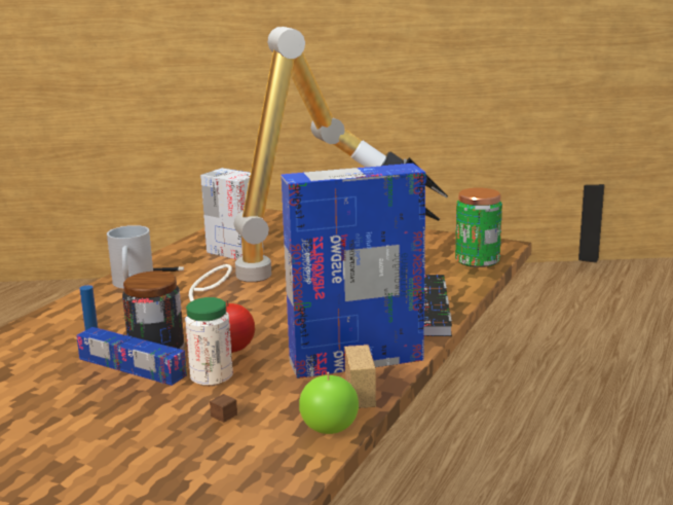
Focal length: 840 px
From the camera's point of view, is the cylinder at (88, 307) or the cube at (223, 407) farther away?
The cylinder is the farther one.

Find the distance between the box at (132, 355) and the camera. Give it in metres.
Looks like 1.24 meters.

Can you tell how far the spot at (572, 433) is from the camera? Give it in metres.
The spot at (572, 433) sits about 2.61 meters away.

